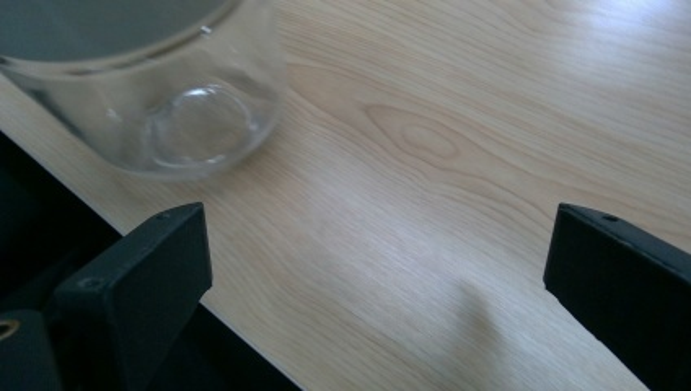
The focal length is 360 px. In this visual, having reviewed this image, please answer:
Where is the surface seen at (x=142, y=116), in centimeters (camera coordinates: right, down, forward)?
(-8.9, -3.5, 15.5)

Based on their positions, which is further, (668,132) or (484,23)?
(484,23)

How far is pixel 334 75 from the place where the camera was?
171mm

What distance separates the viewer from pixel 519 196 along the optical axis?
0.139 meters

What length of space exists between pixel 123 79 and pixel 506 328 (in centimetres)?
18.4

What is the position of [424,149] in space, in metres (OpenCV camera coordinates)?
(0.034, -0.020, 0.150)

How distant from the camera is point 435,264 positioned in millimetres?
126

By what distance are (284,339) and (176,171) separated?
80 millimetres

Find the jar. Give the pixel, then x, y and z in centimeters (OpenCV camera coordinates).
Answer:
(167, 87), at (-8.0, -4.9, 15.9)

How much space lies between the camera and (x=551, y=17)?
18.9 cm

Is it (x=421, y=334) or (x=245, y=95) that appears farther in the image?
(x=245, y=95)

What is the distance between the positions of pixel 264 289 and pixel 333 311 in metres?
0.025

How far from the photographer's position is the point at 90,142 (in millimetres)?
152

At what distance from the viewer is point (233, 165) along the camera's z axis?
0.148m

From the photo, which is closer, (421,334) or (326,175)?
(421,334)

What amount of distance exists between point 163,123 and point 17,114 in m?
0.074

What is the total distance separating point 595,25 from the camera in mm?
186

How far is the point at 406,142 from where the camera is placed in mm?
152
